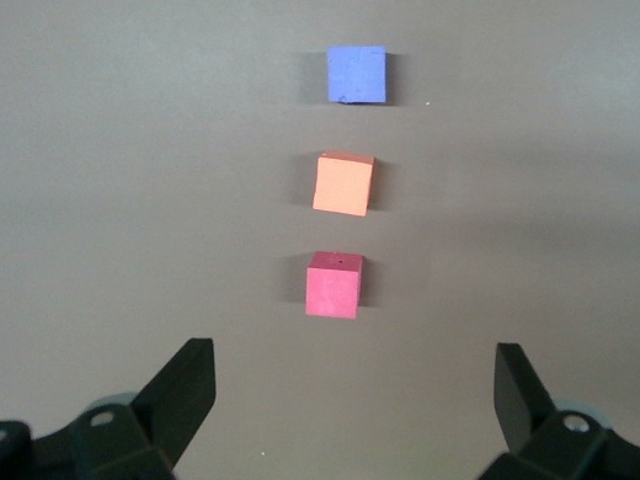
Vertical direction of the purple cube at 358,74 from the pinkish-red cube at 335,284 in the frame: up
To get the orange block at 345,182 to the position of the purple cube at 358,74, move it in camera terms 1.6 centimeters right, 11.6 centimeters up and 1.7 centimeters back.
